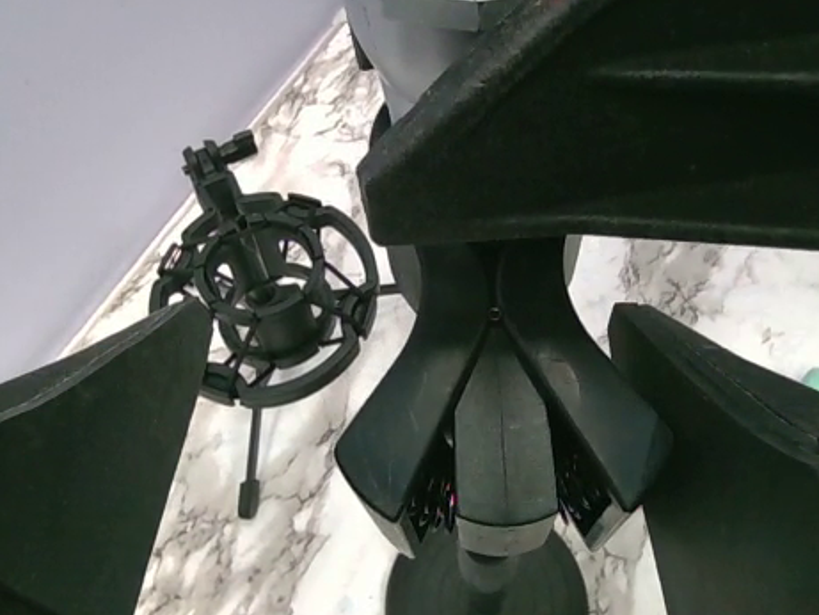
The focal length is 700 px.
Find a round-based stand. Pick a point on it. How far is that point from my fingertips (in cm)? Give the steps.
Where the fingertips would meet: pixel (411, 323), depth ≈ 14.9 cm
Round-based stand: pixel (434, 614), depth ≈ 36.8 cm
Forward = object depth - fingertip depth = 36.8 - 14.9 = 21.9 cm
Right of the fingertips ≈ 0.2 cm
Down from the fingertips ≈ 18.2 cm
Distance = sqrt(forward^2 + right^2 + down^2) = sqrt(21.9^2 + 0.2^2 + 18.2^2) = 28.5 cm
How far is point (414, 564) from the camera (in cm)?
38.4
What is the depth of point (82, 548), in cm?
10.0
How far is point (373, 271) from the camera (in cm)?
29.5
